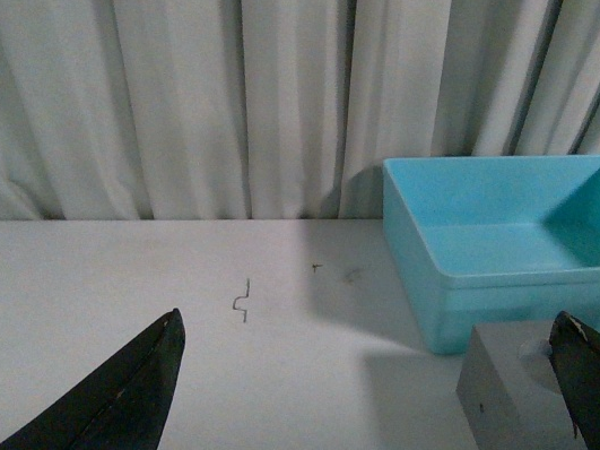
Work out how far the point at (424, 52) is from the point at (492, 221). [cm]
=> Roughly 25.6 cm
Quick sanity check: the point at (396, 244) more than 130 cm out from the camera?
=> No
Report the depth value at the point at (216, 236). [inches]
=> Roughly 23.6 in
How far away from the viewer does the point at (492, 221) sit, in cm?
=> Roughly 61.0 cm
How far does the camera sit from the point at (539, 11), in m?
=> Roughly 0.471 m
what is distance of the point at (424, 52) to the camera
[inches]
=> Roughly 19.1 in
